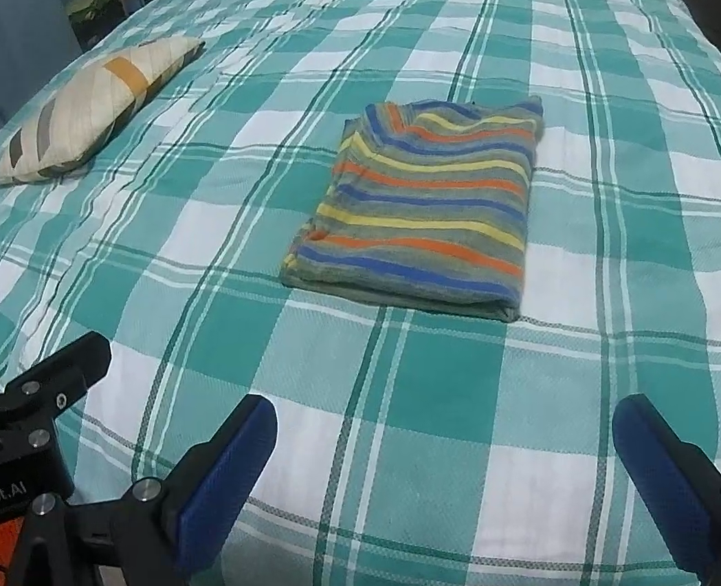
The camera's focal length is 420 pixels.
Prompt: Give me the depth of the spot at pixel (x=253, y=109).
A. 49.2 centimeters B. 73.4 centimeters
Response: A.

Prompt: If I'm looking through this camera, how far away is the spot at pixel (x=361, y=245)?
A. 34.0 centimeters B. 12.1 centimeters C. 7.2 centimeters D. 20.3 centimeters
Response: A.

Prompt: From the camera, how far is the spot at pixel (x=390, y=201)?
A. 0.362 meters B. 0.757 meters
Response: A.

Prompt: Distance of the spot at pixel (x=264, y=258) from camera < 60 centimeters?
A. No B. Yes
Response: B.

